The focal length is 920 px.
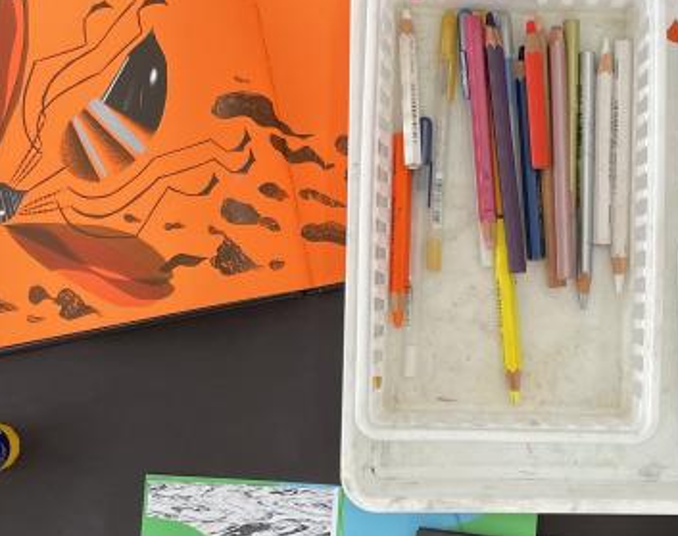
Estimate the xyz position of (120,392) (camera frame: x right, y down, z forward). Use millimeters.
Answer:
(-179, 105, 839)

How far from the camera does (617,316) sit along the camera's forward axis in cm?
73

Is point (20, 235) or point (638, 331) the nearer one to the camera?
point (638, 331)

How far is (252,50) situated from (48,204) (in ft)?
0.70

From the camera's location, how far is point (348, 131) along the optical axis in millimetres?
781

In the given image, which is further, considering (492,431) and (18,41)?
(18,41)

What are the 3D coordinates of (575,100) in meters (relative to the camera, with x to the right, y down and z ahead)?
(0.19, -0.14, 0.72)

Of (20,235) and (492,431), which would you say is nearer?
(492,431)

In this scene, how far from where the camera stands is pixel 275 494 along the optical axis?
0.81 metres

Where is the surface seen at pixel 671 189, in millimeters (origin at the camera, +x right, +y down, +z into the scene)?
(268, -64, 709)

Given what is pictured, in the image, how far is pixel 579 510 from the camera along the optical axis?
2.34 ft

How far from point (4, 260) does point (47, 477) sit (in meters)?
0.19

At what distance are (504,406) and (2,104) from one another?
1.62 feet

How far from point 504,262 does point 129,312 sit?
31 centimetres

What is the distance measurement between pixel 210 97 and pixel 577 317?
1.17 feet

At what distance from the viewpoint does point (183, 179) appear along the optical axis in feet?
2.64

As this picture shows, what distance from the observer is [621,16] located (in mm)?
734

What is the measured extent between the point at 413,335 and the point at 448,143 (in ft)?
0.53

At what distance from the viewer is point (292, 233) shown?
794 millimetres

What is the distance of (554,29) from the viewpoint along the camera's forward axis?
0.73m

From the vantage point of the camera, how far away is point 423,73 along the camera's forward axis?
0.76m
